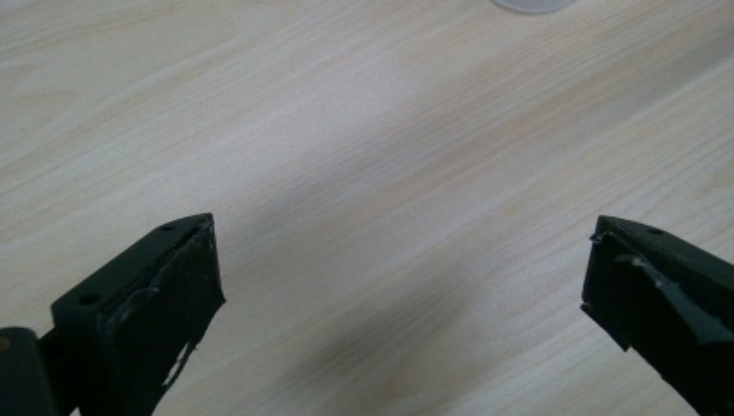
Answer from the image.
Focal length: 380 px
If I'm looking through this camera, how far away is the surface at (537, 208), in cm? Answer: 15.3 cm
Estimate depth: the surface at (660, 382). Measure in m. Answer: 0.137 m
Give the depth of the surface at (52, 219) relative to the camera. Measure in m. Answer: 0.145 m
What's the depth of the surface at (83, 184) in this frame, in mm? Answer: 149 mm
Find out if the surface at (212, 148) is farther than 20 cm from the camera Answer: No
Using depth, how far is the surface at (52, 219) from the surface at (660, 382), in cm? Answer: 23.9 cm
